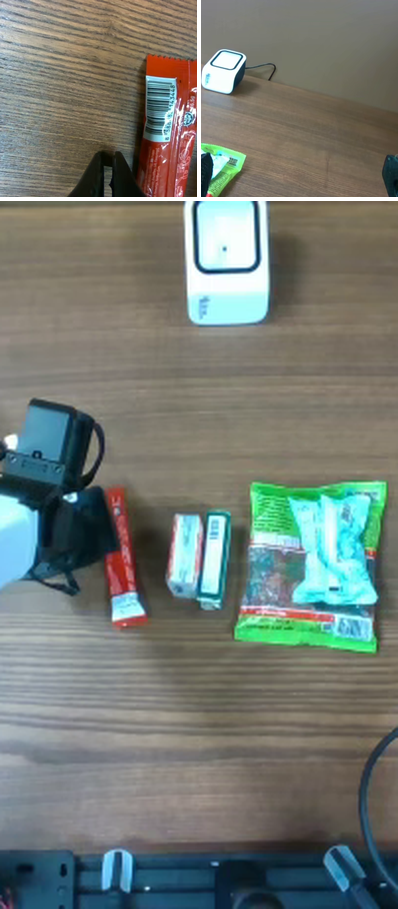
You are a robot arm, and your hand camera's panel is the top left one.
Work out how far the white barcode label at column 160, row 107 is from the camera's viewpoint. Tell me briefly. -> Somewhere near 8.3 centimeters.
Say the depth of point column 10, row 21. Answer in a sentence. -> Point column 10, row 21 sits about 7.9 centimeters away.
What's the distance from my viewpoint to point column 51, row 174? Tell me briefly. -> Close to 9.7 centimeters.
